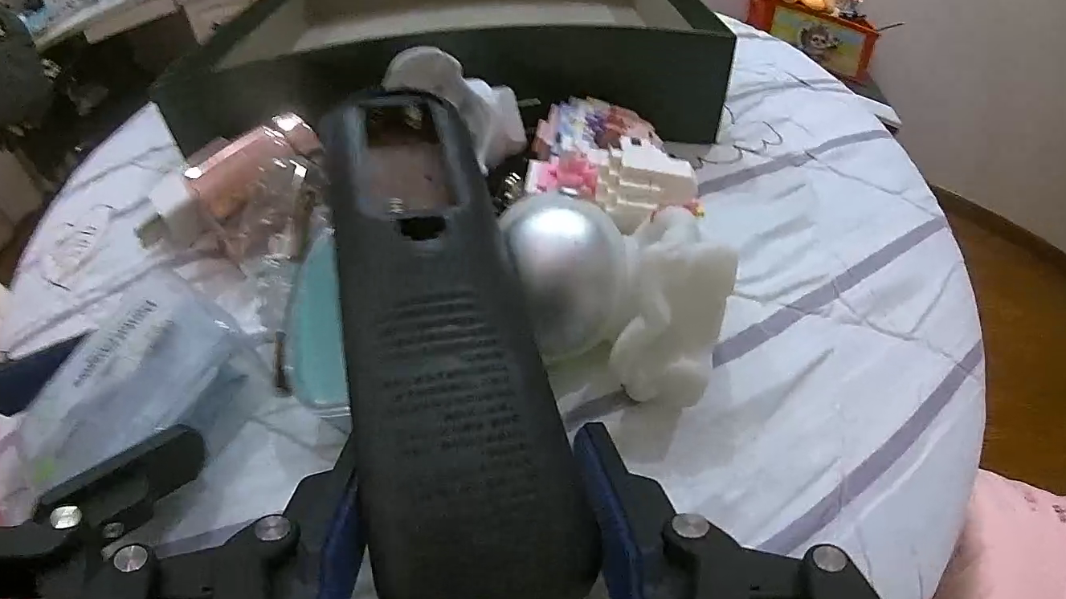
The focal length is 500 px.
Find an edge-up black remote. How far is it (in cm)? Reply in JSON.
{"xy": [475, 512], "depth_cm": 8.5}
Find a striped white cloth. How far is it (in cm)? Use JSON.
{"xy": [840, 418], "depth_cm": 11.9}
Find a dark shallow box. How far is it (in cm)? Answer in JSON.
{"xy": [617, 41], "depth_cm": 17.5}
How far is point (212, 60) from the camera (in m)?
0.242
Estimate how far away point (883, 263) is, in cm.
15.3
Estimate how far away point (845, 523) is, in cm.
10.0
